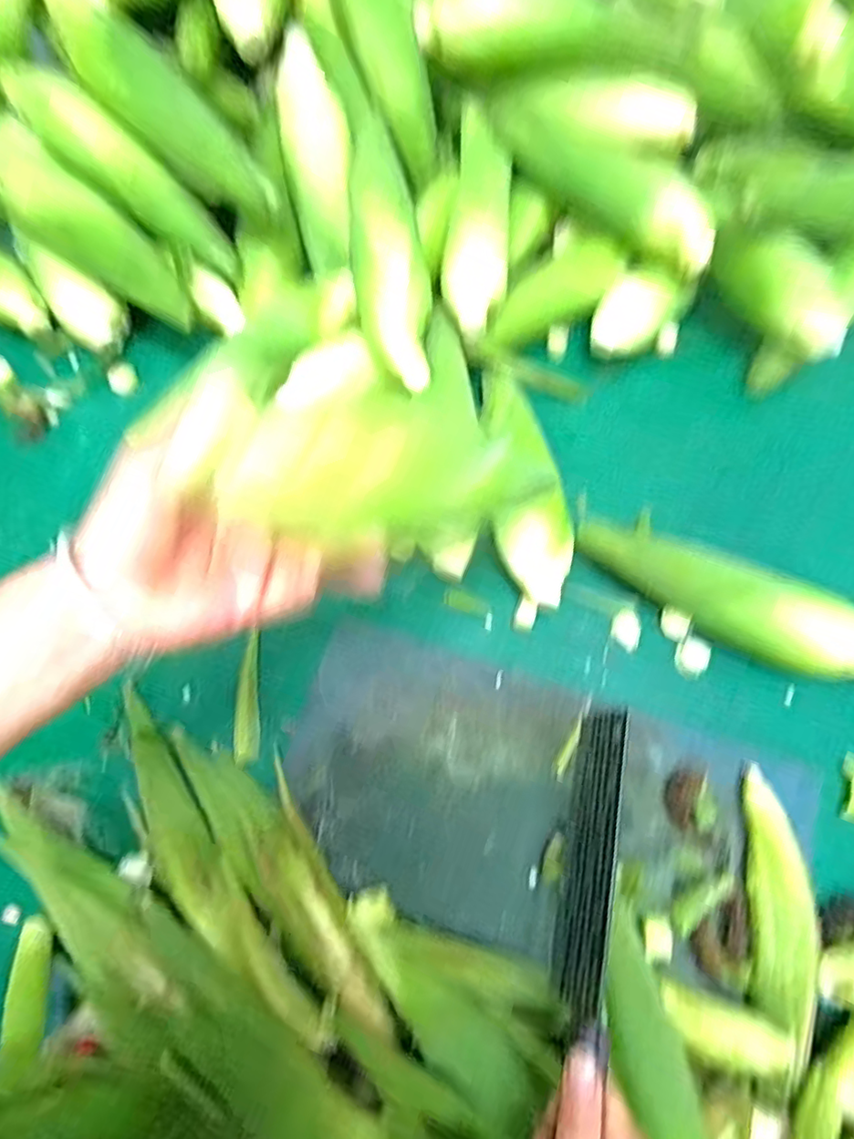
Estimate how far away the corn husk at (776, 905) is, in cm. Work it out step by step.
Endpoints: (774, 791), (790, 1086)
Real size ≈ 22.5 cm
Size in pixels = √((790 - 774)² + (1086 - 791)²) = 295 px
Focal length ≈ 600 px
Depth = focal length × real size / size in pixels = 600 × 22.5 / 295 = 45.8 cm
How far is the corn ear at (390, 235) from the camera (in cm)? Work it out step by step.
Endpoints: (370, 113), (412, 392)
Real size ≈ 26.0 cm
Size in pixels = √((412 - 370)² + (392 - 113)²) = 282 px
Depth = focal length × real size / size in pixels = 600 × 26.0 / 282 = 55.3 cm
